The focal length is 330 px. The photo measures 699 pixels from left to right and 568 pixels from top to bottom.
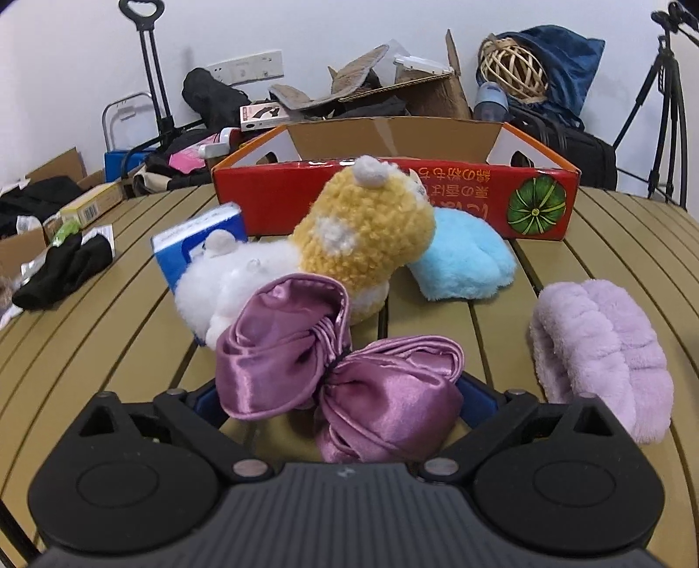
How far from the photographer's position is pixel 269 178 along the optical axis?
0.853ft

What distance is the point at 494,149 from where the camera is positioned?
1.340 feet

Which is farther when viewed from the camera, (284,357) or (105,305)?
(105,305)

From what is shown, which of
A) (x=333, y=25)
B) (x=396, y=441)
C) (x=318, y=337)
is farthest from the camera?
(x=333, y=25)

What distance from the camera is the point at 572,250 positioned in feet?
0.826

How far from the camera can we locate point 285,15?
2.293 feet

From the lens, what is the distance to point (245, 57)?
785mm

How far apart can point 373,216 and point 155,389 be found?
6.32 inches

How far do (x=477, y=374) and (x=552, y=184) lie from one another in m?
0.182

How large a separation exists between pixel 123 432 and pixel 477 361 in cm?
16.8

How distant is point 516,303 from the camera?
0.677ft

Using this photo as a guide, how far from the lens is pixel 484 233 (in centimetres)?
21.2

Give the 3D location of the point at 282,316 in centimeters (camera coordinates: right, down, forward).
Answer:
(-2.4, 0.8, 11.8)

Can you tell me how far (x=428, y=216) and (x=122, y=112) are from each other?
132.5 centimetres

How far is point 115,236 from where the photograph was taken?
0.365 metres

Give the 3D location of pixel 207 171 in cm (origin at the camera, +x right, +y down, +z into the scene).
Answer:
(-26.4, -22.9, 54.4)

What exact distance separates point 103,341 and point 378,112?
18.63 inches

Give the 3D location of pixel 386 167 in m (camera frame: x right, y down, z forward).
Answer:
(0.017, -0.056, 0.137)

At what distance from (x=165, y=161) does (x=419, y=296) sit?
0.647m

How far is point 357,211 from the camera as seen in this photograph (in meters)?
0.142

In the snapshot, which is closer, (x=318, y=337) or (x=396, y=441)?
(x=396, y=441)

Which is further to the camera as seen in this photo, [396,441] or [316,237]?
[316,237]

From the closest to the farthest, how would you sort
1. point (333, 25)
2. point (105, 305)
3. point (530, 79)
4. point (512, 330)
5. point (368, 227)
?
point (368, 227), point (512, 330), point (105, 305), point (530, 79), point (333, 25)
